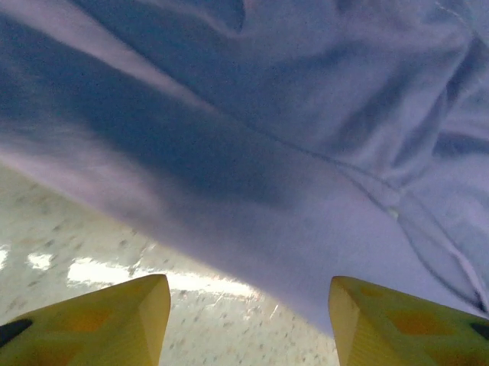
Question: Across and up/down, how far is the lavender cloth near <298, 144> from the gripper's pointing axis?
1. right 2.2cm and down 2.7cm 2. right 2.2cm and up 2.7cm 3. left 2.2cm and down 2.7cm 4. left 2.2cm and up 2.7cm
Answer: 2

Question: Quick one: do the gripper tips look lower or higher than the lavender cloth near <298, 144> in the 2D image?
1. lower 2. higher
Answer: 1

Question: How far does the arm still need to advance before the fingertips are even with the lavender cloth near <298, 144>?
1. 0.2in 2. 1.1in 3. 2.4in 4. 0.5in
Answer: 3

